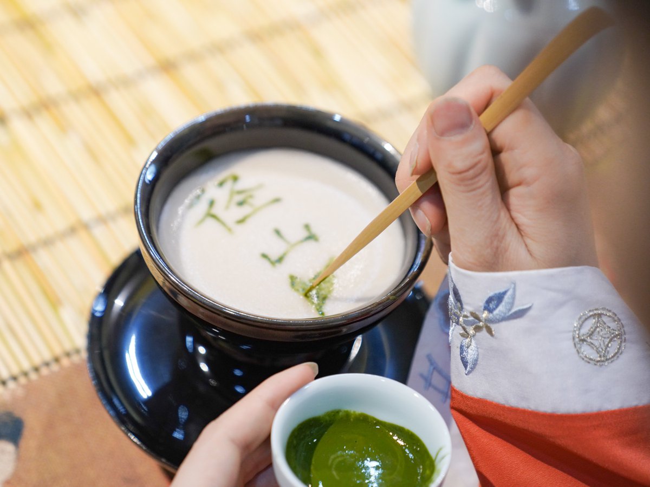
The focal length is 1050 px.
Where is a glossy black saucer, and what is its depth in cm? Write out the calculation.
Location: (192, 370)
Opposite edges: (90, 368), (413, 350)
Apparent size = sqrt((413 - 90)^2 + (368 - 350)^2) = 324 px
Physical size ≈ 15.0 cm
Depth = focal length * physical size / apparent size = 1050 * 15.0 / 324 = 48.6 cm
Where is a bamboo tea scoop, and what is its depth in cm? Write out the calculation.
Location: (487, 119)
Opposite edges: (305, 293), (601, 10)
Apparent size = sqrt((601 - 305)^2 + (293 - 10)^2) = 410 px
Physical size ≈ 14.8 cm
Depth = focal length * physical size / apparent size = 1050 * 14.8 / 410 = 37.9 cm
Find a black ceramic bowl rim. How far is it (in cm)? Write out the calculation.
Location: (241, 316)
Opposite edges: (158, 147), (384, 313)
Apparent size = sqrt((384 - 158)^2 + (313 - 147)^2) = 280 px
Physical size ≈ 11.8 cm
Depth = focal length * physical size / apparent size = 1050 * 11.8 / 280 = 44.2 cm
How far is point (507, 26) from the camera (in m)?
0.55
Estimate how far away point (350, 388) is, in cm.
41.4
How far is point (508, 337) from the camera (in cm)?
41.2
